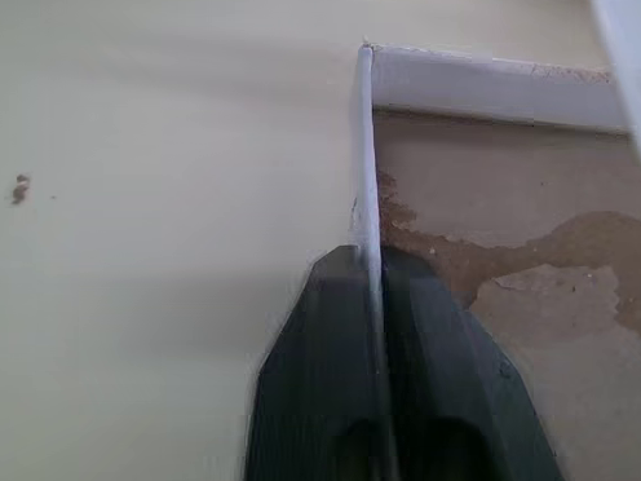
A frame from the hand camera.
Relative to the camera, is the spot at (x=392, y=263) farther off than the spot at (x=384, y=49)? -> no
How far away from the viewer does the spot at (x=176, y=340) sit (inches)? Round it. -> From the viewpoint of this photo, the spot at (x=176, y=340) is 4 in away.
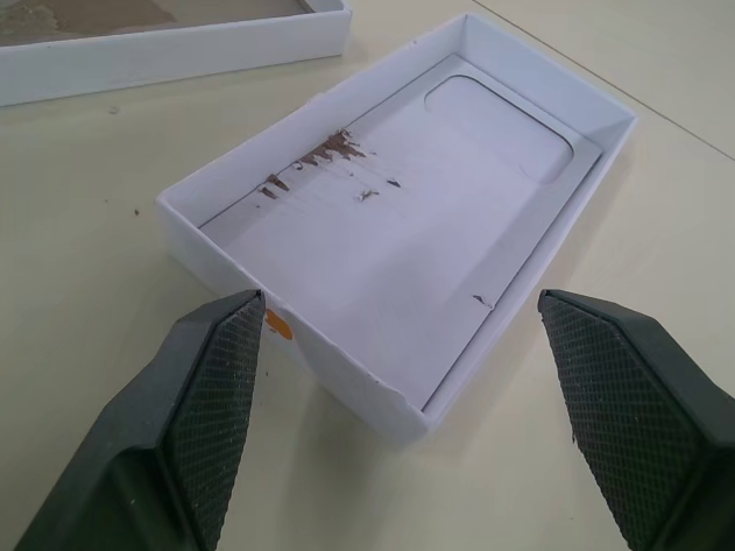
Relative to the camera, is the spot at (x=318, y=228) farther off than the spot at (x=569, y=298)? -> yes
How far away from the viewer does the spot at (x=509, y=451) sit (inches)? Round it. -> From the viewpoint of this photo, the spot at (x=509, y=451) is 5 in away.
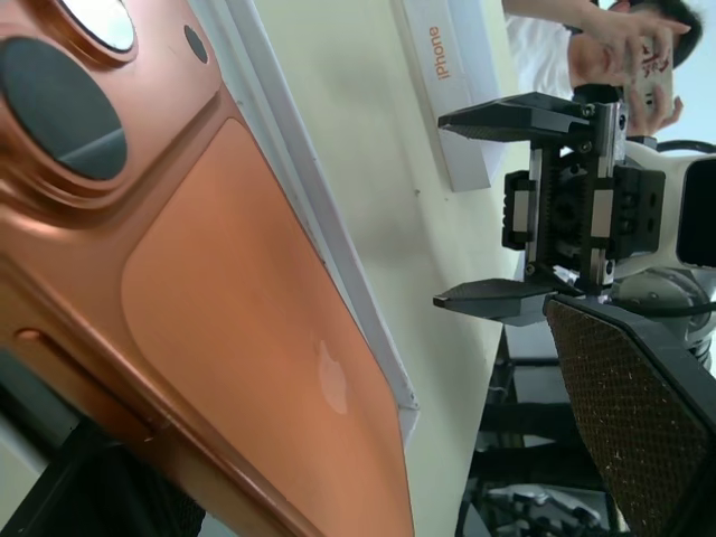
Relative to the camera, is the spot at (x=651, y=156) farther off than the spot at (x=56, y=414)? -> yes
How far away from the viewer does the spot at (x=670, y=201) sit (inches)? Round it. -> From the viewpoint of this photo, the spot at (x=670, y=201) is 7 in away.
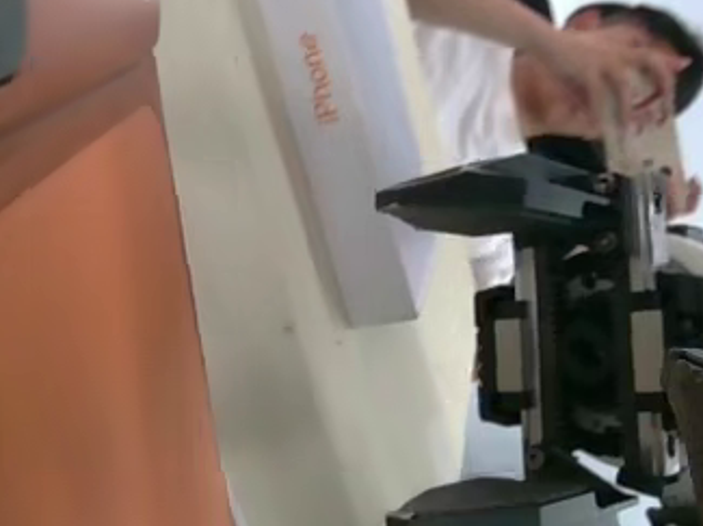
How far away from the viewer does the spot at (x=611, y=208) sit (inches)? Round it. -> From the viewpoint of this photo, the spot at (x=611, y=208) is 8 in away.
